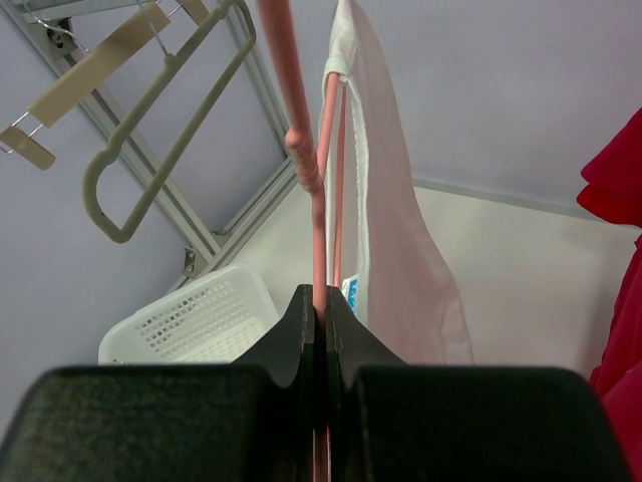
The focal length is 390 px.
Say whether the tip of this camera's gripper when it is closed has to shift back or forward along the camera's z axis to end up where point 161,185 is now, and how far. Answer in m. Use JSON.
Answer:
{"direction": "forward", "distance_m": 0.223}

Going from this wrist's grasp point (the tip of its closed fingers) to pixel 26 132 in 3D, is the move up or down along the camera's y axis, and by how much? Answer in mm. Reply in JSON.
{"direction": "up", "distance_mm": 145}

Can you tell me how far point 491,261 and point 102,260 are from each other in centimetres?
63.0

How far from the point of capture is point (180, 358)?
0.650 metres

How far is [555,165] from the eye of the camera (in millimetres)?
617

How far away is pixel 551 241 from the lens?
0.616 metres

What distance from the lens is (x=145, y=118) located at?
2.078ft

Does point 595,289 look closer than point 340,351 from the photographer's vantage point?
No

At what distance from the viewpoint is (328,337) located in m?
0.096

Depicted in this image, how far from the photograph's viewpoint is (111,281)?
666mm

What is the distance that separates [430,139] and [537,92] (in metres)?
0.197

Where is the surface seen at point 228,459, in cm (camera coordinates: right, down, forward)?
(-0.7, 1.6, 2.9)

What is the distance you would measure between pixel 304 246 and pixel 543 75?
1.534ft

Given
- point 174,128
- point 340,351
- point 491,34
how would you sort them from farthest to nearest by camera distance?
point 174,128
point 491,34
point 340,351

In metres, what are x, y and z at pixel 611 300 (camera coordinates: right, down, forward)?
(0.390, 0.075, 0.529)

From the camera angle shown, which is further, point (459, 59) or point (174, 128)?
point (174, 128)

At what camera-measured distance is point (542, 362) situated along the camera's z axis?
50.1 centimetres

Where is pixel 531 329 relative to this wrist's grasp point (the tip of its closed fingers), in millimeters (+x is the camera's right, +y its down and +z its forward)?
(283, 96, 383)

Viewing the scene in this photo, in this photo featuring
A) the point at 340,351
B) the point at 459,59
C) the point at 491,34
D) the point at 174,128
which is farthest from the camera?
the point at 174,128

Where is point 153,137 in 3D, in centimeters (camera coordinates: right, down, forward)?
(-28.8, -18.2, 65.6)

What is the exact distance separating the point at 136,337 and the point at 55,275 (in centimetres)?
15.3

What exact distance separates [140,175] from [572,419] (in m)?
0.645

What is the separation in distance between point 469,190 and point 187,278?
55.4 centimetres

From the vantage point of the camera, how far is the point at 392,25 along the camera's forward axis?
0.595m

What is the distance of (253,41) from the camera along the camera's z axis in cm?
50.1

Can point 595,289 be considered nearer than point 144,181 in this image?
Yes

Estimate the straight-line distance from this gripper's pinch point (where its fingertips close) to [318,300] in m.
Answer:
0.025
